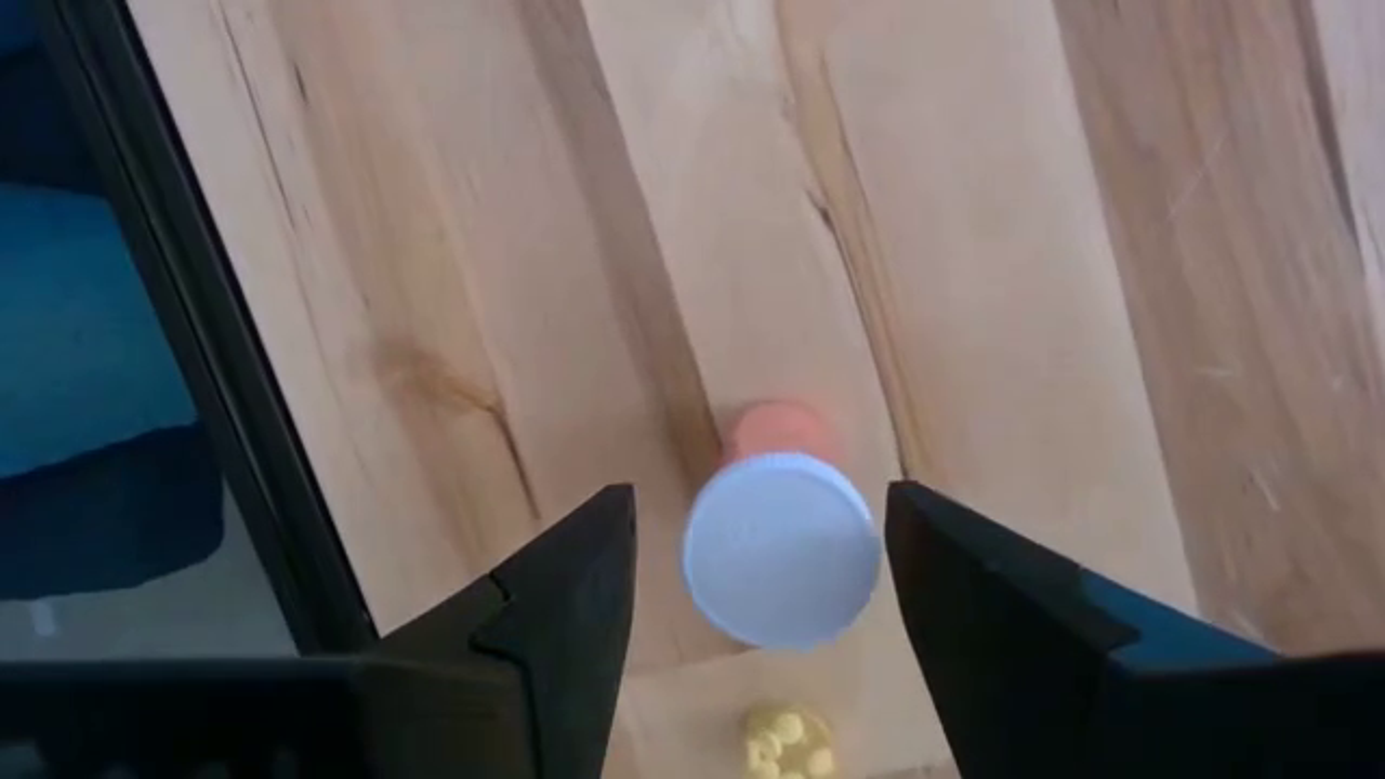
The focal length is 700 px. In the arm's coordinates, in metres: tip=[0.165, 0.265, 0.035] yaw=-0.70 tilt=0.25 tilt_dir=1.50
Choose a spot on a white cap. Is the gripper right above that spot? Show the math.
White cap: at (782, 539)
Spot straight below the gripper: (775, 509)
Offset right in the picture: about 0.002 m
Offset up in the picture: about 0.002 m
Picture right, in the arm's axes = (cos(yaw), sin(yaw)) = (cos(-0.70), sin(-0.70)) = (0.765, -0.644)
Picture up, in the arm's axes = (-sin(yaw), cos(yaw)) = (0.644, 0.765)
Move = offset right * picture right + offset up * picture up = 0.002 * (0.765, -0.644) + 0.002 * (0.644, 0.765) = (0.003, 0.000) m
Goal = tip + move = (0.165, 0.265) + (0.003, 0.000) = (0.168, 0.265) m
Distance to move = sqrt(0.003^2 + 0.000^2) = 0.003 m
Lined up (within 0.02 m)? 0.003 < 0.02, so yes
